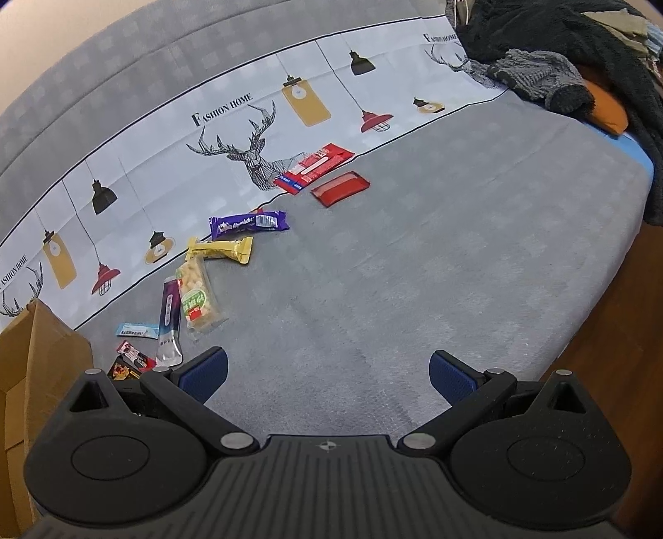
> By how much does the camera's distance to the surface at [556, 396] exceed its distance to the surface at [360, 526]?
(a) 1.3 inches (b) 1.9 inches
a
> Report the depth value at the surface at [187, 183].
(a) 20.0 inches (b) 9.3 inches
a
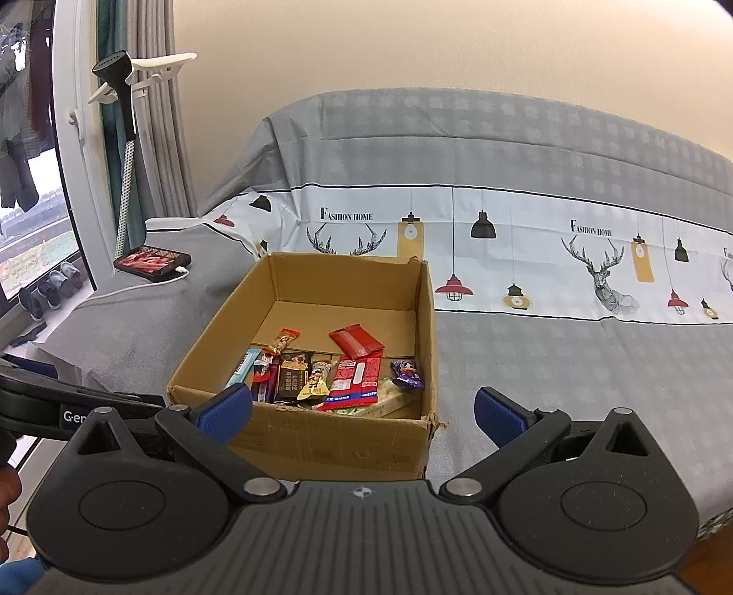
> Report the depth value at the surface at [420, 338].
(a) 32.3 inches (b) 13.1 inches (c) 50.8 inches (d) 20.6 inches
d
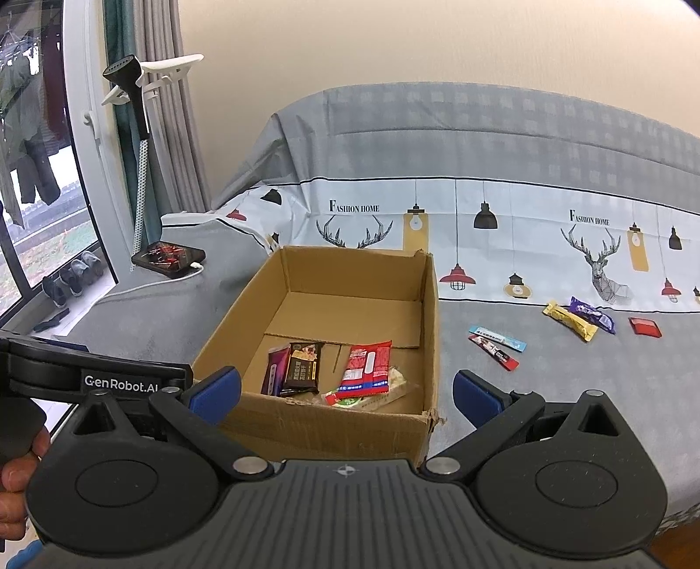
> Report the depth value at the surface at [225, 533].
(a) 1.5 inches (b) 3.2 inches (c) 2.2 inches
a
